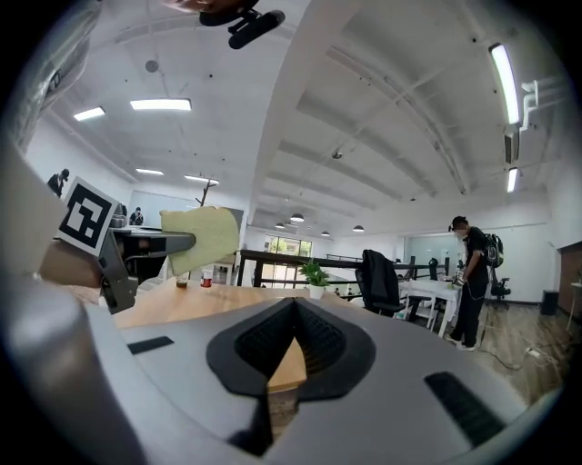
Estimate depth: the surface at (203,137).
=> In this image, the depth of the surface at (203,137) is roughly 295 centimetres.
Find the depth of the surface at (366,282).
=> The estimated depth of the surface at (366,282) from the camera is 128 centimetres.
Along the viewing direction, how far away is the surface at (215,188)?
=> The camera is separated from the surface at (215,188) by 500 centimetres.
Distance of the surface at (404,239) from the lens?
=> The depth of the surface at (404,239) is 502 centimetres.
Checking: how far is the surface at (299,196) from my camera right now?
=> In camera coordinates, the surface at (299,196) has a depth of 596 centimetres.
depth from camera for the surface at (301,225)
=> Looking through the camera, the surface at (301,225) is about 699 centimetres away.
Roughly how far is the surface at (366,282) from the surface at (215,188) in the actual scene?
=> As the crow flies, the surface at (366,282) to the surface at (215,188) is 587 centimetres.
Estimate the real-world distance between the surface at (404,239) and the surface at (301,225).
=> The 3D distance between the surface at (404,239) and the surface at (301,225) comes to 484 centimetres.
